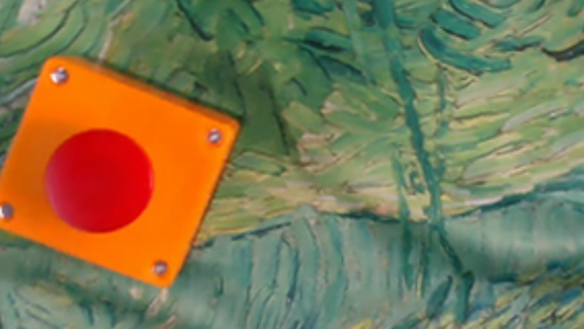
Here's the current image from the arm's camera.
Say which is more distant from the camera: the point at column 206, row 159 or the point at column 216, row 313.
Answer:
point at column 216, row 313
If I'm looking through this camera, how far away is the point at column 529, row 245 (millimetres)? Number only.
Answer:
440
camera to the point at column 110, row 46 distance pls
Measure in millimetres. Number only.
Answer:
436
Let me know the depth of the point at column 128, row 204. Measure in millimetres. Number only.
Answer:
362
